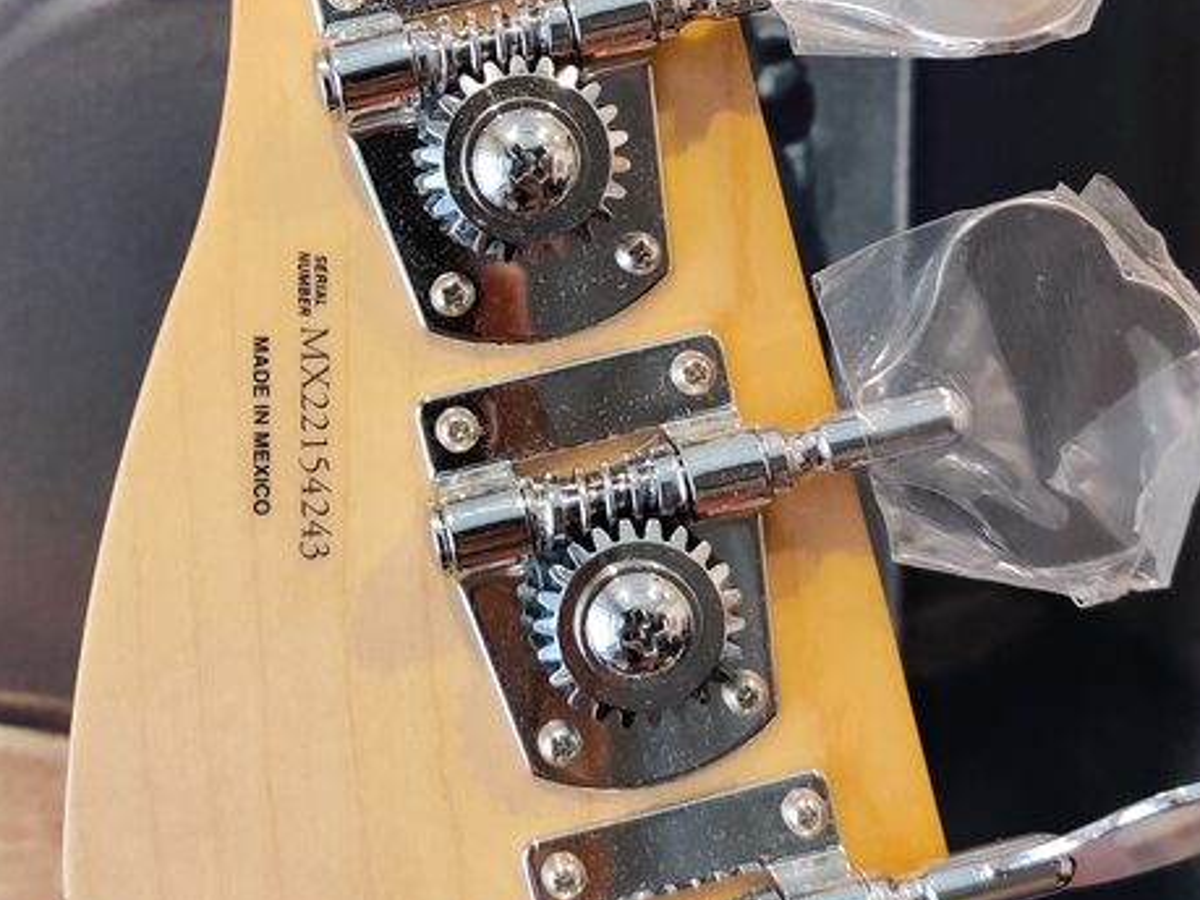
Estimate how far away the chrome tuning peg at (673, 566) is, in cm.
20.2
